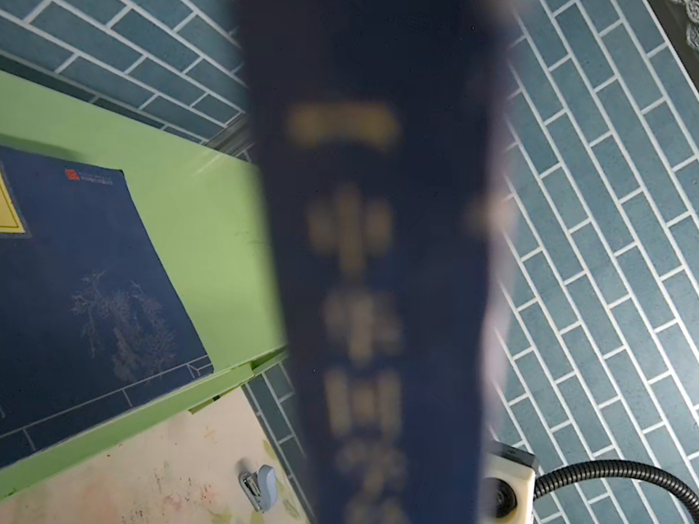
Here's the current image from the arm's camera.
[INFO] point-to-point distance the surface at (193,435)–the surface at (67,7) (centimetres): 48
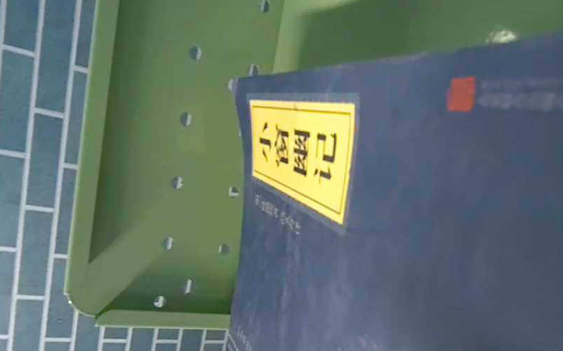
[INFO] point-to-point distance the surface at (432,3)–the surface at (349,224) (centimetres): 7
